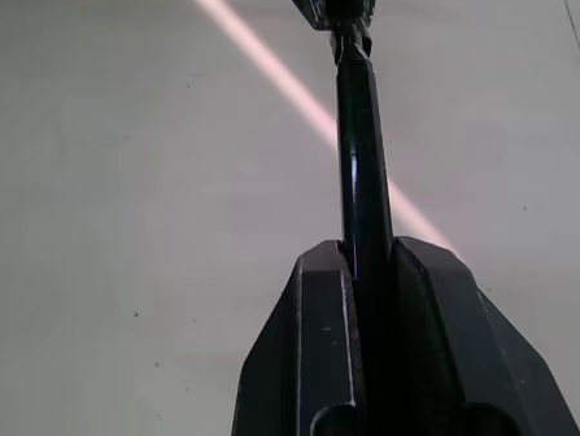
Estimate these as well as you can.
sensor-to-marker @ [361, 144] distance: 102 millimetres
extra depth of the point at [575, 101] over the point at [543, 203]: 49 millimetres
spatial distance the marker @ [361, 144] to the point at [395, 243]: 23 millimetres
